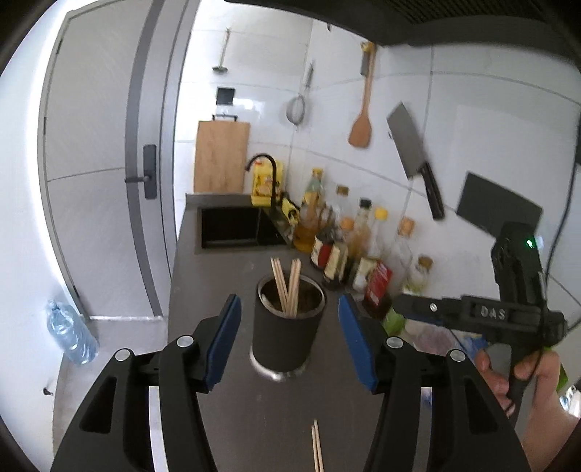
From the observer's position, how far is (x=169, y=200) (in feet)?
3.374

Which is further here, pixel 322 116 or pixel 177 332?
pixel 322 116

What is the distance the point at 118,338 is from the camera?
111.0 centimetres

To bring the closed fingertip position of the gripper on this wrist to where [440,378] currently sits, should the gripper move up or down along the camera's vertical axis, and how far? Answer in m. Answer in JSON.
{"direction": "down", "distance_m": 0.017}

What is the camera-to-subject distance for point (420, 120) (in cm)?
39.7

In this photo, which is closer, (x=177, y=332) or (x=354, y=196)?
(x=177, y=332)

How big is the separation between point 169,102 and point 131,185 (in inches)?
18.13

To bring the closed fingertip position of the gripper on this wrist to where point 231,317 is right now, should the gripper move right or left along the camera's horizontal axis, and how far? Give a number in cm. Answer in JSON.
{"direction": "left", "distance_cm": 2.9}

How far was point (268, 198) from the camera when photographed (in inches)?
44.01

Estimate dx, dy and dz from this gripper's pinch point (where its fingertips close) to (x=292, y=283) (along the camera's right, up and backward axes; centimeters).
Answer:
(0.1, -3.0, -23.2)

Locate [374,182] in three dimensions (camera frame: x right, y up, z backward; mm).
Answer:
(230, 167, -575)

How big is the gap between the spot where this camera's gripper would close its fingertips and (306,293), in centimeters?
24.4

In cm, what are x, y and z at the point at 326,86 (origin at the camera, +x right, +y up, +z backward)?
(14.0, 63.1, -73.8)

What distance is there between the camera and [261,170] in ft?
3.494

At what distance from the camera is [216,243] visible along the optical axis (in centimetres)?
109.1

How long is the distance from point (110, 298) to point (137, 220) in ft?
2.182

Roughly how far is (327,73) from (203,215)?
840 millimetres

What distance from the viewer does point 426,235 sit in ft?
1.411

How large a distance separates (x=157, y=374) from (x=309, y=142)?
0.996 m

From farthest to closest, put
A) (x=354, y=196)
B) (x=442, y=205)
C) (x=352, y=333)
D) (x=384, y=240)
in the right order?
(x=354, y=196), (x=384, y=240), (x=442, y=205), (x=352, y=333)

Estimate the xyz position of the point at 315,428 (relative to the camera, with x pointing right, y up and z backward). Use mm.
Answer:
(38, -295, -264)

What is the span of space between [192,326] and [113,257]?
41.96 inches

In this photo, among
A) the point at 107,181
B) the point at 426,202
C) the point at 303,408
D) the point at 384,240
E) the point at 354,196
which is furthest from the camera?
the point at 107,181

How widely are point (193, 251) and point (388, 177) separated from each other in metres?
0.622

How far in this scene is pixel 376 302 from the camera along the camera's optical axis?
503mm

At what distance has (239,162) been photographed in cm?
104.0
